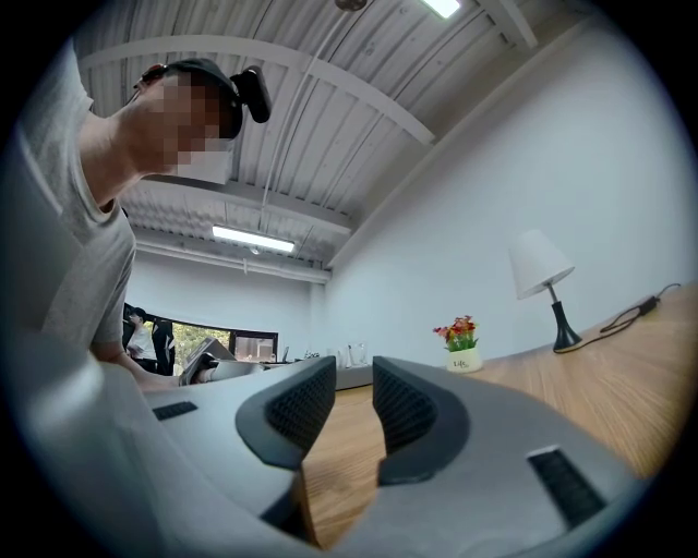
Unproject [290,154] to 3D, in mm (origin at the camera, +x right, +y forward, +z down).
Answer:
(-717, 1712, -1522)

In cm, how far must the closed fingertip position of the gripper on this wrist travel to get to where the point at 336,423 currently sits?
22.6

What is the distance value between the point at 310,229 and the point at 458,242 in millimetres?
2539

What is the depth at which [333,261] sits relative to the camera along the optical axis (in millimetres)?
3353

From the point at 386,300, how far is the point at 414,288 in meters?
0.423

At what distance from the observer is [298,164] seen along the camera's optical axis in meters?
1.847

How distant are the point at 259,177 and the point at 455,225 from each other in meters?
2.462

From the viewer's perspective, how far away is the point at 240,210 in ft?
7.980

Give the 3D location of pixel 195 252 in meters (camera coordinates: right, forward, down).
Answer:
(-2.736, 2.306, -0.426)

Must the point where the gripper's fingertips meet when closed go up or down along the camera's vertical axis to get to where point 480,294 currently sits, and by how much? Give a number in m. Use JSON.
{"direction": "down", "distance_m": 0.081}

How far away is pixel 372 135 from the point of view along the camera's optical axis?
1564mm

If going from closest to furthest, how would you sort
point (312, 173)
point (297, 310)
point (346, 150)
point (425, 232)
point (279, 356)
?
point (425, 232) < point (346, 150) < point (312, 173) < point (279, 356) < point (297, 310)

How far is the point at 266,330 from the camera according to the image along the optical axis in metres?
3.331

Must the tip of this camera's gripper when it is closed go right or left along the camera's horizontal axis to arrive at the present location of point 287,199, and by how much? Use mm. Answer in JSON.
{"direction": "left", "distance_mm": 892}

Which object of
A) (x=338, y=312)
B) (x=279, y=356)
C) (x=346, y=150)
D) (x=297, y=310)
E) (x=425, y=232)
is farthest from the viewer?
(x=297, y=310)

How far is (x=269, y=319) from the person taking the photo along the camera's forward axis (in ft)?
11.329

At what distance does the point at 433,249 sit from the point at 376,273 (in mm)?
857

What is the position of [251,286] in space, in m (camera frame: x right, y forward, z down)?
(-2.265, 3.518, 0.238)

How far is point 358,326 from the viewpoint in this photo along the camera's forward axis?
2.284m

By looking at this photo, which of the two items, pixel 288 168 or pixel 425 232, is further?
pixel 288 168

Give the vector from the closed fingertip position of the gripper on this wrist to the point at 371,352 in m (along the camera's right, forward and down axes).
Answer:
(0.299, 1.838, 0.913)

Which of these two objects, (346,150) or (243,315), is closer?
(346,150)

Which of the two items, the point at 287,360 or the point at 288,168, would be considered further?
the point at 287,360

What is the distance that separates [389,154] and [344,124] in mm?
677

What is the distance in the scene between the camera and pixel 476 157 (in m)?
1.026

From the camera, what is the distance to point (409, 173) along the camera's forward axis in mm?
1620

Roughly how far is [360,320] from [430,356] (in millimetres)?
1147
